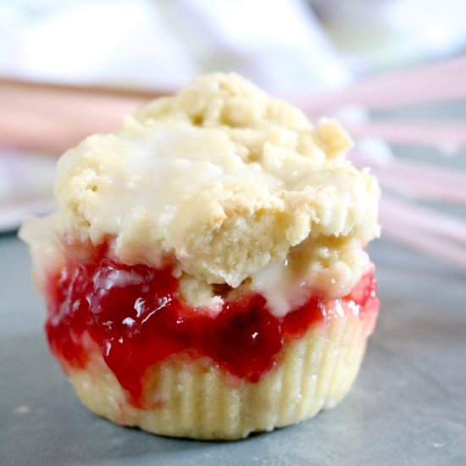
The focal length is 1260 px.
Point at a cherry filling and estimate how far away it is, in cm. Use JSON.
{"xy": [170, 324], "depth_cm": 24.0}
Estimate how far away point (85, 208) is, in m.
0.241
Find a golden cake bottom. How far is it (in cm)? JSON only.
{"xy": [201, 353], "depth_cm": 24.3}
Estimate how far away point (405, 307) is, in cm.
32.3
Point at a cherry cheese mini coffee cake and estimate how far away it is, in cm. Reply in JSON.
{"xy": [208, 264], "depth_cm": 23.3}
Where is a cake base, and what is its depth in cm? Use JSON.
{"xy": [231, 396], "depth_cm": 24.6}
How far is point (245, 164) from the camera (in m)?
0.251
